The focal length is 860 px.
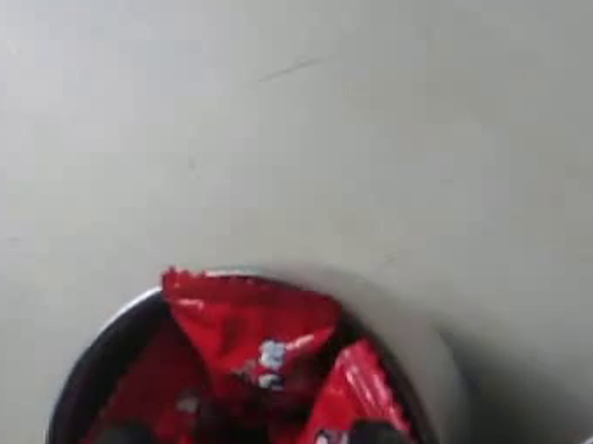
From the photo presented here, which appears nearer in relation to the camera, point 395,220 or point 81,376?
point 81,376

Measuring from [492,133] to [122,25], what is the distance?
0.337ft

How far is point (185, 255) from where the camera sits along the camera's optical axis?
22.4cm

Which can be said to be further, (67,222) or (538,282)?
(67,222)

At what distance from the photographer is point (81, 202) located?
232 mm

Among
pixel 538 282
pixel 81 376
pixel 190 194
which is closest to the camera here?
pixel 81 376

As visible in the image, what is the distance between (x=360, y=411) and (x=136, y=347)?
0.04 metres

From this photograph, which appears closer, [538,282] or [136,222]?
[538,282]

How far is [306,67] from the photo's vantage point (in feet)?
0.72

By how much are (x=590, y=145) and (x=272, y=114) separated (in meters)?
0.08

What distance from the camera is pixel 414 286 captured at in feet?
0.69

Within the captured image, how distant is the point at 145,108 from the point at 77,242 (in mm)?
41

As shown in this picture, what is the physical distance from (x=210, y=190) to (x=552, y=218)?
0.09 meters

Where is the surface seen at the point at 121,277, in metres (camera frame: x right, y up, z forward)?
(-0.047, -0.015, 0.227)

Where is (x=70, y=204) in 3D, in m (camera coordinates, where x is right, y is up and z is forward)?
(-0.062, 0.005, 0.233)

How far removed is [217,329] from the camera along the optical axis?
138 mm

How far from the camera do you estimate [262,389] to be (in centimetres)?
14.1

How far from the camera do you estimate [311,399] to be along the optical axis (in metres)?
0.14

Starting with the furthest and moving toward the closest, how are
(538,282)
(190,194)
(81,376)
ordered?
(190,194)
(538,282)
(81,376)

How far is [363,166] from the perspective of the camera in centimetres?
21.5

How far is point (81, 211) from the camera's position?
0.23 metres

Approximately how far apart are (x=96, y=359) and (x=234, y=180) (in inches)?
3.44

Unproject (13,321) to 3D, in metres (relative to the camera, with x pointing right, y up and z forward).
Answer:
(-0.078, -0.027, 0.234)
